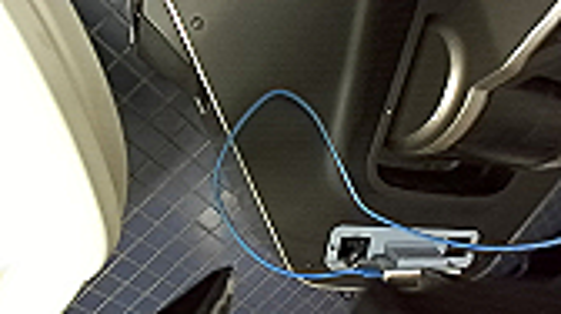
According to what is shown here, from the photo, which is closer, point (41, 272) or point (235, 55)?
point (41, 272)

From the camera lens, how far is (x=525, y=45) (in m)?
0.192

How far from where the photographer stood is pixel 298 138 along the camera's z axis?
11.65 inches

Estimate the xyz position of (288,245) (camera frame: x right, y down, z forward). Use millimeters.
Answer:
(14, 87, 324)

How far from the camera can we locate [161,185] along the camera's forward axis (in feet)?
2.013

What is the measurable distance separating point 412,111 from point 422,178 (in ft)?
0.443

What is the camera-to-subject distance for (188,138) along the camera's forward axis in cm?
59.5

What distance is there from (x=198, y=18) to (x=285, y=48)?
78 millimetres

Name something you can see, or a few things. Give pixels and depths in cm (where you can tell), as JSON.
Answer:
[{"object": "toilet", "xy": [41, 168], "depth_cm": 13.7}, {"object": "blue cable", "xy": [278, 91]}, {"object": "grey connector box", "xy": [358, 248], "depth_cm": 34.6}]

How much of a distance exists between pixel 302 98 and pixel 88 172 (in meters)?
0.196

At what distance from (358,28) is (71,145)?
25.3 centimetres

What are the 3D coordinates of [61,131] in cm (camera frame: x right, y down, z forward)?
(-9.6, -1.5, 13.3)

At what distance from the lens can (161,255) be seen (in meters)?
0.667

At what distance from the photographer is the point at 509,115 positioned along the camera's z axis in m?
0.239

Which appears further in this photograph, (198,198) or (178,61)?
(198,198)

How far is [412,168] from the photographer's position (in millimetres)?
391

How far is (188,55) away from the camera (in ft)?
0.847

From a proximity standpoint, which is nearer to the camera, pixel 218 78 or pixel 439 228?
pixel 218 78
